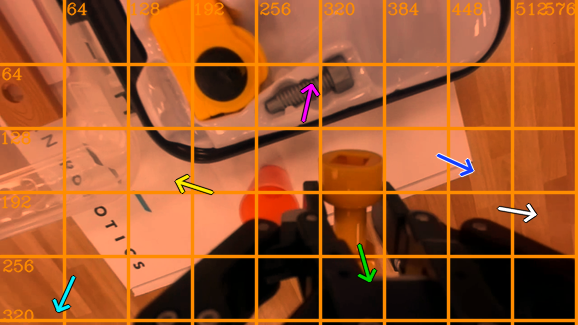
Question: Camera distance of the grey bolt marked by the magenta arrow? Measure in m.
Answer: Roughly 0.195 m.

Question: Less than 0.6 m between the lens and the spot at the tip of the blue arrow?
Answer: Yes.

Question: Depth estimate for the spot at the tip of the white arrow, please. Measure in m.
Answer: Roughly 0.420 m.

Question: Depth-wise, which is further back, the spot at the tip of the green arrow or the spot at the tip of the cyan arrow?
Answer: The spot at the tip of the cyan arrow.

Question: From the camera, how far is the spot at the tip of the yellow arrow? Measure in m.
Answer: Roughly 0.273 m.

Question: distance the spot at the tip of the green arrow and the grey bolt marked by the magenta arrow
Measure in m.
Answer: Roughly 0.128 m.

